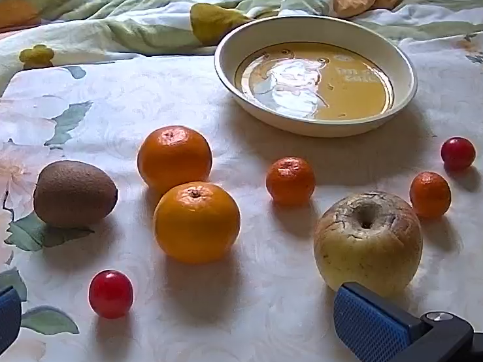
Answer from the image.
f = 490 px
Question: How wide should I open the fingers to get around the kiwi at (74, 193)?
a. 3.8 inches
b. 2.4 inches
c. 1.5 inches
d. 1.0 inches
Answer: b. 2.4 inches

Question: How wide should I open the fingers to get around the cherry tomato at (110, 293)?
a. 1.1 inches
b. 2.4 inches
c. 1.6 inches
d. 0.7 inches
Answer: a. 1.1 inches

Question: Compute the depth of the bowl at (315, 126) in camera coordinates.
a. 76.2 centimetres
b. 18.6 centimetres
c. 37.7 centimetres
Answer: c. 37.7 centimetres

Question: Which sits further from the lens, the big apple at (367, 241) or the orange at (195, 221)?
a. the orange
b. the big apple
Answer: a. the orange

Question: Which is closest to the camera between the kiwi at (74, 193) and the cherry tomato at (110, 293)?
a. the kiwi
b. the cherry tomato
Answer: b. the cherry tomato

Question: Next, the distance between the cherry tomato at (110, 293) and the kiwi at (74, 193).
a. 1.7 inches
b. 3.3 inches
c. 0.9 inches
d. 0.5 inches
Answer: b. 3.3 inches

